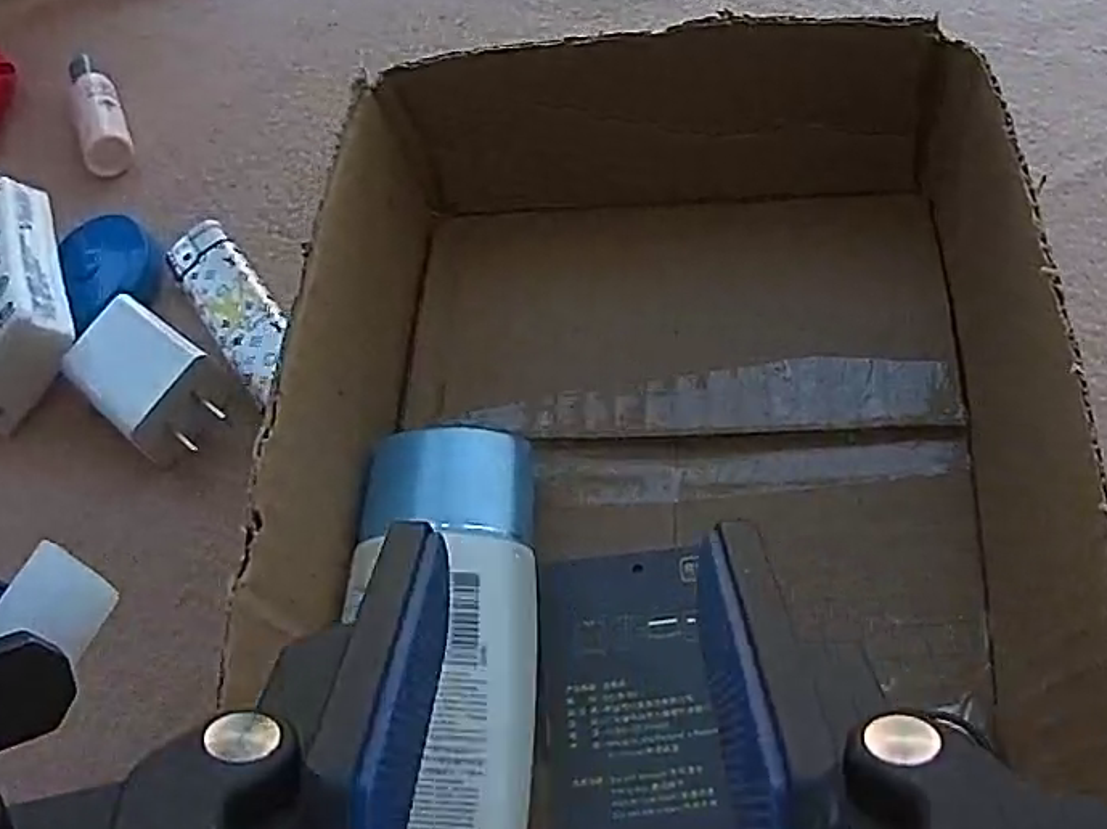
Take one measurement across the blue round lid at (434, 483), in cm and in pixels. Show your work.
Actual span ≈ 4.1 cm
Opposite edges: (367, 483), (532, 484)
Span in the image = √((532 − 367)² + (484 − 483)²) = 165 px
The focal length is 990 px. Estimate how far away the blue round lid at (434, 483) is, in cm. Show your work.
Distance = focal length × actual span / span in the image = 990 × 4.1 / 165 = 24.6 cm
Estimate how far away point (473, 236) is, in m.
0.302
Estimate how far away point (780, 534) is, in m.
0.236
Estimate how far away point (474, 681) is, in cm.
20.1
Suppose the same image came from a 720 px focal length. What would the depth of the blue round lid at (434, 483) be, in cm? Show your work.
Distance = focal length × actual span / span in the image = 720 × 4.1 / 165 = 17.9 cm
